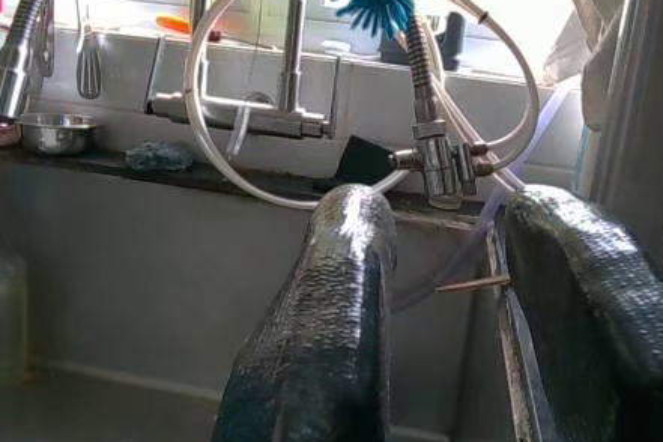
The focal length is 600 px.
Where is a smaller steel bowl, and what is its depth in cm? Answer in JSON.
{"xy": [48, 134], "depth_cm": 61.0}
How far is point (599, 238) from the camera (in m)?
0.075
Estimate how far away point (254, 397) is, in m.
0.058
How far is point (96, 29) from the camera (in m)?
0.648
